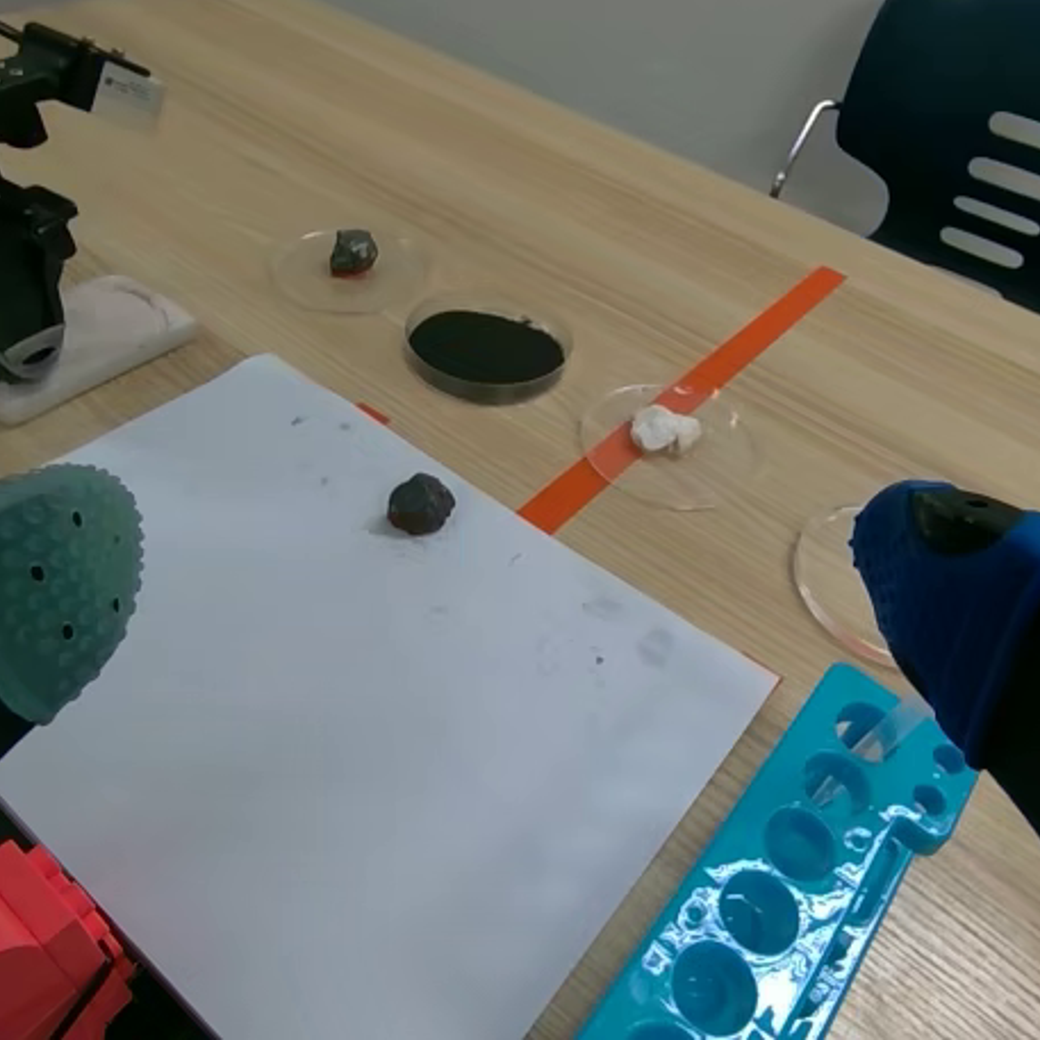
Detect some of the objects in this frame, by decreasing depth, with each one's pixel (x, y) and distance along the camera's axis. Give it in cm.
clear petri dish: [399, 276], 50.6 cm
dark rock: [353, 253], 48.6 cm
dish of black powder: [472, 347], 46.2 cm
clear petri dish: [476, 349], 46.1 cm
clear petri dish: [727, 458], 43.4 cm
white rock: [656, 428], 42.5 cm
orange tape strip: [554, 506], 39.7 cm
clear petri dish: [824, 574], 38.8 cm
dark rock: [422, 506], 36.7 cm

